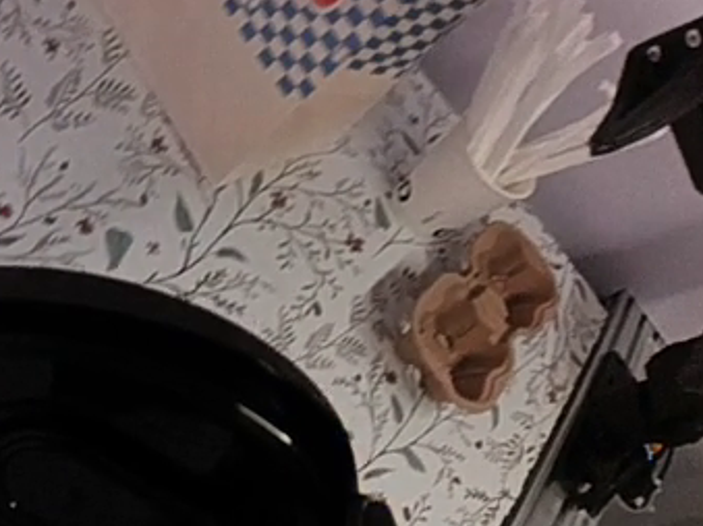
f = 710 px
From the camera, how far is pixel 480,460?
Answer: In this image, the depth of pixel 480,460 is roughly 56.8 cm.
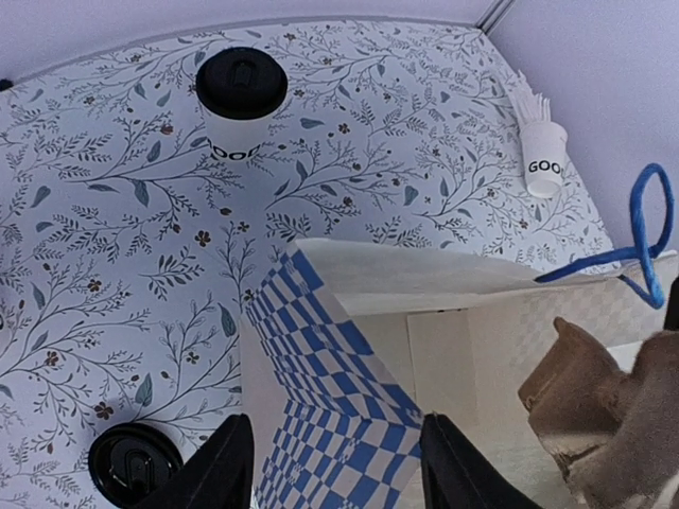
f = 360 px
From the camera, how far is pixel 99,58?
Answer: In this image, the depth of pixel 99,58 is roughly 38.9 cm.
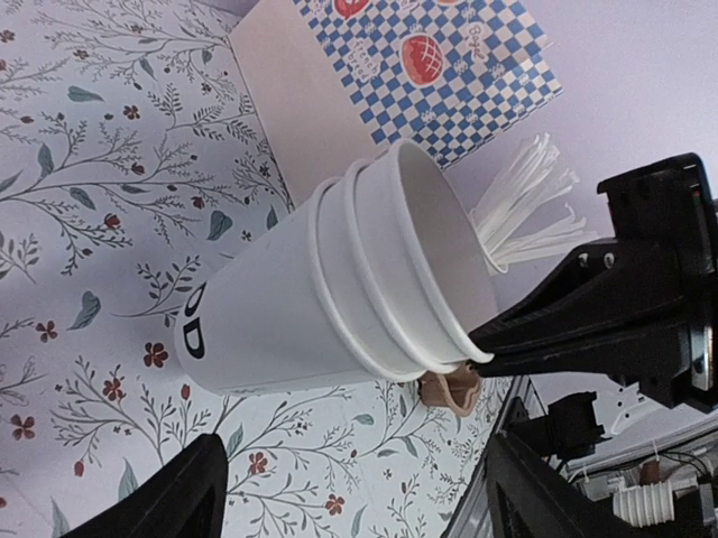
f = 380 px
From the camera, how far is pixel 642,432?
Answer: In this image, the depth of pixel 642,432 is roughly 56.1 cm.
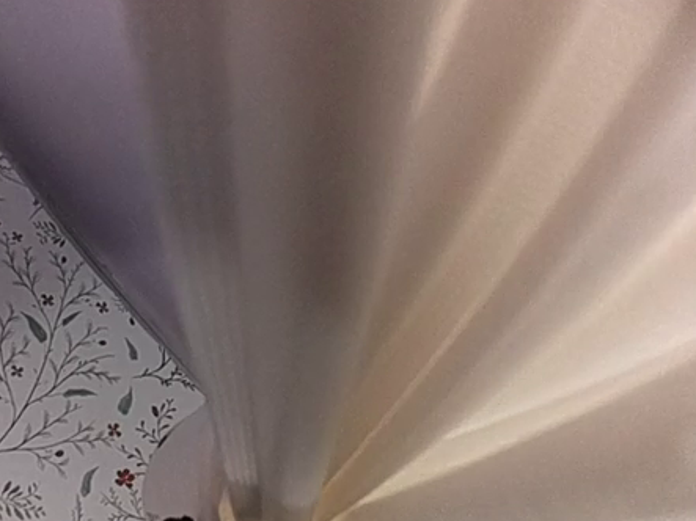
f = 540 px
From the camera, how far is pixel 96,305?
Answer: In this image, the depth of pixel 96,305 is roughly 49.8 cm.
